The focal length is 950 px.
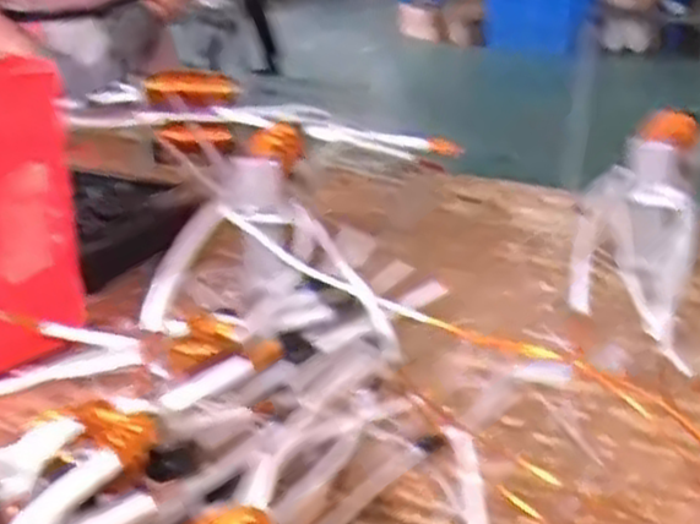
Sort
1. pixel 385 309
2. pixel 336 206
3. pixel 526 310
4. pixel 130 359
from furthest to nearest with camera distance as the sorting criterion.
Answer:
pixel 336 206 → pixel 526 310 → pixel 385 309 → pixel 130 359

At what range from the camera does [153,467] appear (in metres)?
0.658

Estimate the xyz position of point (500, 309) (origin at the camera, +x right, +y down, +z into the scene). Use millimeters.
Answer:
(163, 51, 1026)

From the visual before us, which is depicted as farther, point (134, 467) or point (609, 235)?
point (609, 235)

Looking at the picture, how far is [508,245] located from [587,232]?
154 mm

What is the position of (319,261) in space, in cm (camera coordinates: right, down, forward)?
(-3.2, -0.1, 100.1)

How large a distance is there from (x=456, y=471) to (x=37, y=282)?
1.482ft

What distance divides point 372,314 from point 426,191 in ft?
1.266

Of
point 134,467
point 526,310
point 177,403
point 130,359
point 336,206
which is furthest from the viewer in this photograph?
point 336,206

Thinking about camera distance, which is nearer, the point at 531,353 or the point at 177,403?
the point at 177,403

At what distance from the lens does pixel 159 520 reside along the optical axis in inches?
24.01

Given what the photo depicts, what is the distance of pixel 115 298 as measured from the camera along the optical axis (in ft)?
3.469

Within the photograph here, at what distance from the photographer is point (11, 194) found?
887 millimetres

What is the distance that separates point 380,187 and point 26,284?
507mm

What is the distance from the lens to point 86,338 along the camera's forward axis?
2.781ft

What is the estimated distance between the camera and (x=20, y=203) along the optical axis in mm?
892

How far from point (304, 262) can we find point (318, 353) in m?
0.103

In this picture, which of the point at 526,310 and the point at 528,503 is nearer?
the point at 528,503

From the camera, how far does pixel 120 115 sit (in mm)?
1525

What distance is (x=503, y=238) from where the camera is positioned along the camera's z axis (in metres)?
1.179

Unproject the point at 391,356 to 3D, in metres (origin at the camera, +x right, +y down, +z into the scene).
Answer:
(0.038, 0.086, 0.859)

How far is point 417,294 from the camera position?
0.958 meters

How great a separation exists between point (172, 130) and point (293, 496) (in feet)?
3.097
